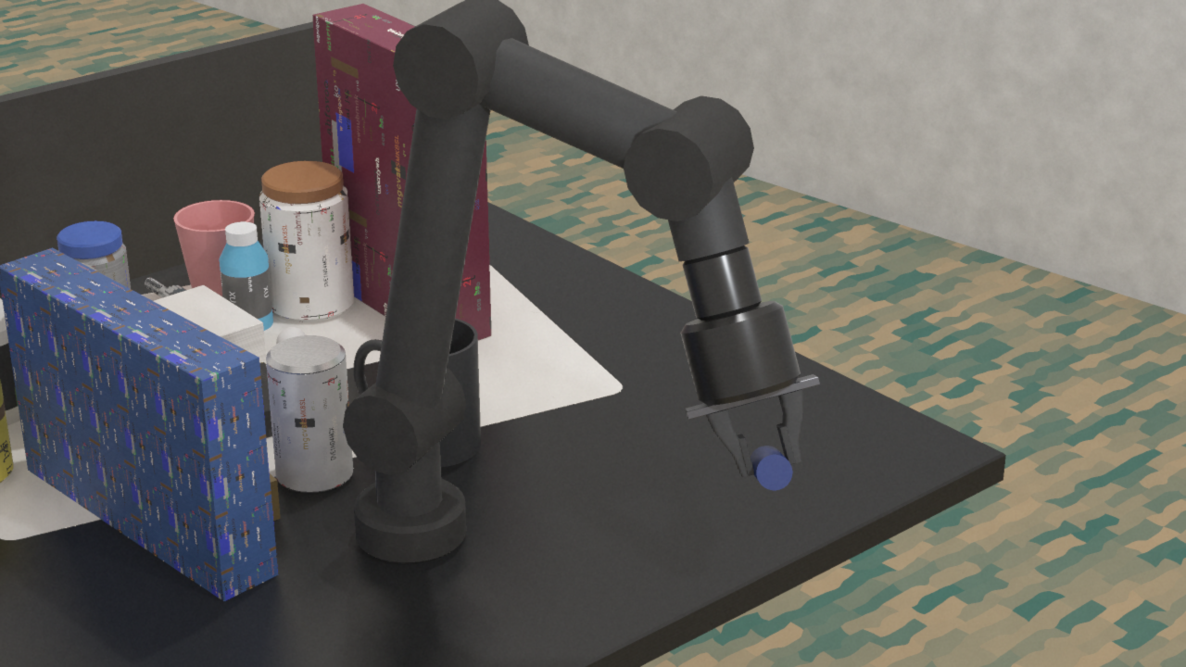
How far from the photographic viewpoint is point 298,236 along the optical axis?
6.362ft

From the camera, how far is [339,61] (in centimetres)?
192.5

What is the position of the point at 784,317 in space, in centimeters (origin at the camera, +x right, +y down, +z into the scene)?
(13.7, -1.2, 142.3)

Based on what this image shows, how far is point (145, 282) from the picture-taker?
2.03m

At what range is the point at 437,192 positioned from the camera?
144.8cm

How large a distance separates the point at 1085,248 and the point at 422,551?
2623 mm

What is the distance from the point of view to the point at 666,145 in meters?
1.39

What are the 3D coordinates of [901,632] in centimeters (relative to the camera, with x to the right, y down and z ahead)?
(44.9, 43.5, 290.3)

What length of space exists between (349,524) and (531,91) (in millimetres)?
443

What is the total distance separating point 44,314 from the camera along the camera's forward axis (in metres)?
1.61

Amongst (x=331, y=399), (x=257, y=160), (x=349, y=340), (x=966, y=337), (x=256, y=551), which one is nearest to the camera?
(x=256, y=551)

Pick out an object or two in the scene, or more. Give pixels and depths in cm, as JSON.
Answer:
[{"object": "jar", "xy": [307, 240], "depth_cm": 194.1}, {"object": "can", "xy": [309, 413], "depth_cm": 165.3}]

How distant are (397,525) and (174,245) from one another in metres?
0.94

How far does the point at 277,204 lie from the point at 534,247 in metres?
0.33

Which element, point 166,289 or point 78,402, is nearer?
point 78,402

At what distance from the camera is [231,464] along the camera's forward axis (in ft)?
4.95

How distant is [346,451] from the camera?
1.69 m

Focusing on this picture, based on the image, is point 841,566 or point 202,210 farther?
point 841,566
